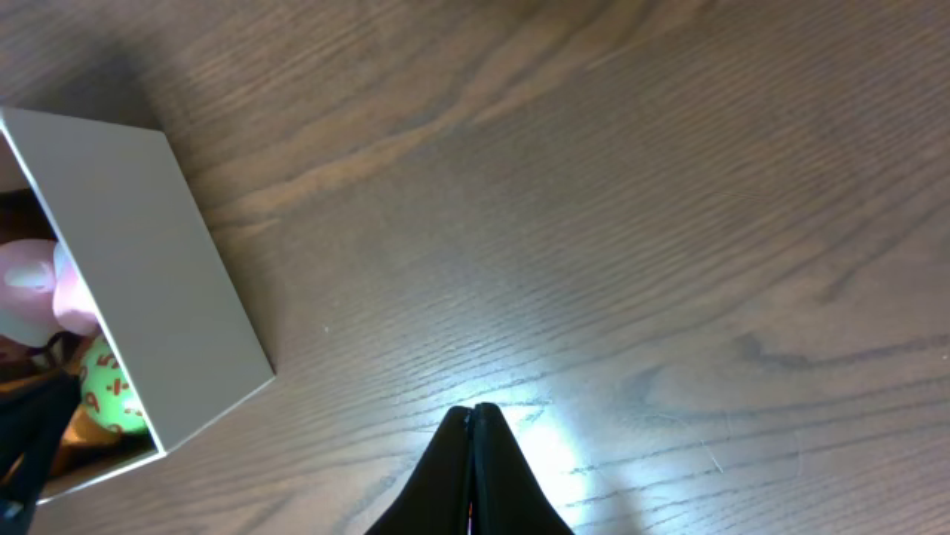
To avoid the pink toy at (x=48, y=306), the gripper should sidestep right.
Decreasing the gripper's distance from the green ball requires a lateral move to the left.
Toward the green ball, the pink toy must move in the image in this vertical direction: down.
